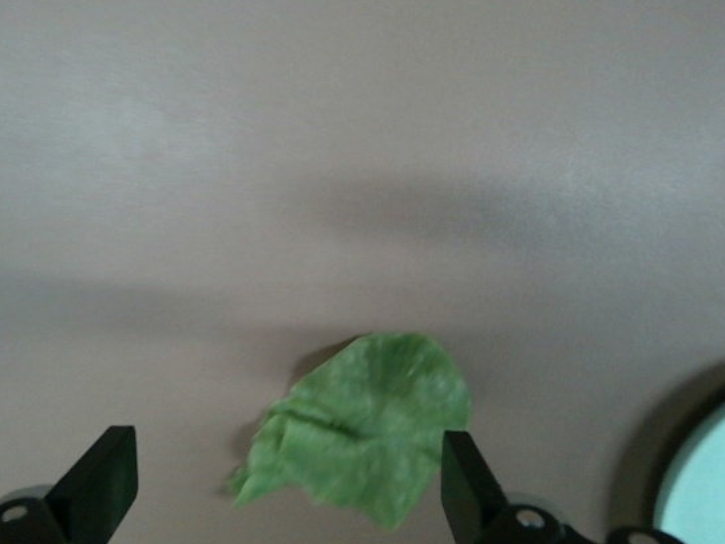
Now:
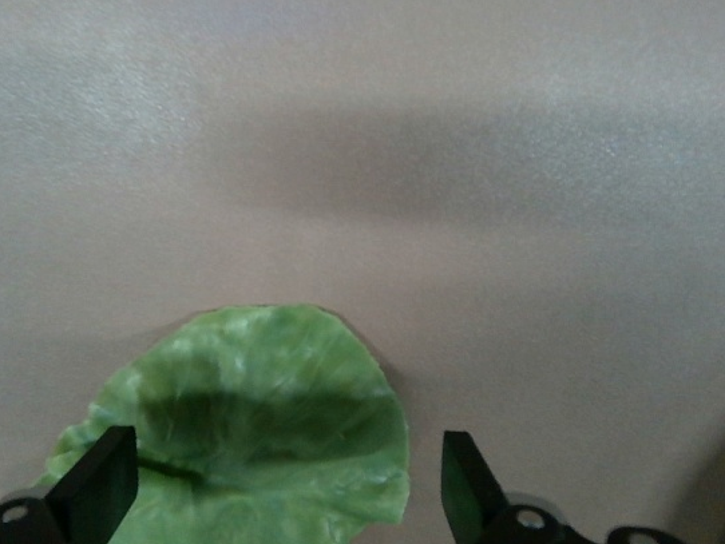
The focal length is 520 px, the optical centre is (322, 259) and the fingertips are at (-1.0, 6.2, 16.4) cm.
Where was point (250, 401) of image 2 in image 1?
[385, 385]
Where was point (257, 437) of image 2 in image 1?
[389, 404]
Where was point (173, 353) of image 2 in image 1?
[345, 359]
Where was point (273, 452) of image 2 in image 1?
[397, 415]
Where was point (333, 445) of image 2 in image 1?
[430, 413]
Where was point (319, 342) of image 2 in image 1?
[425, 354]
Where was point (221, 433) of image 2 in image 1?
[368, 404]
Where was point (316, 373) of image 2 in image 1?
[424, 371]
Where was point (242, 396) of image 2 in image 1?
[381, 383]
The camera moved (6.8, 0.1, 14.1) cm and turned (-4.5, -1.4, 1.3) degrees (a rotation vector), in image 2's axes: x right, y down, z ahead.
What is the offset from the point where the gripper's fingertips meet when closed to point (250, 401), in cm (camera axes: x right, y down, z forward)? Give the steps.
In image 1: (385, 385)
Lens distortion: small
Without the rotation = (385, 385) rotated by (4.5, 1.4, -1.3) degrees = (399, 341)
Shift in x = 399 - 250 = 149 px
Pixels from centre = 399 - 322 = 77 px
Depth = (focal length * move right - pixels from centre * move ahead) / shift = (520 * 6.8 - 77 * 14.1) / 149 = (3536 - 1085.7) / 149 = 2450.3 / 149 = 16.4 cm
Right of the camera = (x - centre x) * depth / focal length = (250 - 322) * 16.4 / 520 = -2.3 cm
Down from the camera = (y - centre y) * depth / focal length = (401 - 259) * 16.4 / 520 = 4.5 cm
Offset = (right, down, depth) - fingertips = (-2.3, 4.5, 16.4) - (-1.0, 6.2, 16.4) = (-1.3, -1.7, 0.0) cm
If I closed now, would that point be between the fingertips? maybe
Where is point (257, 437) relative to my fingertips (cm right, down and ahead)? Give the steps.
In image 1: (389, 404)
Lens distortion: small
Without the rotation = (389, 404) rotated by (4.5, 1.4, -1.3) degrees = (403, 360)
Shift in x = 403 - 257 = 146 px
Pixels from centre = 403 - 322 = 81 px
Depth = (focal length * move right - pixels from centre * move ahead) / shift = (520 * 6.8 - 81 * 14.1) / 146 = (3536 - 1142.1) / 146 = 2393.9 / 146 = 16.4 cm
Right of the camera = (x - centre x) * depth / focal length = (257 - 322) * 16.4 / 520 = -2.0 cm
Down from the camera = (y - centre y) * depth / focal length = (437 - 259) * 16.4 / 520 = 5.6 cm
Offset = (right, down, depth) - fingertips = (-2.0, 5.6, 16.4) - (-1.0, 6.2, 16.4) = (-1.0, -0.6, 0.0) cm
If I closed now, would that point be between the fingertips? yes
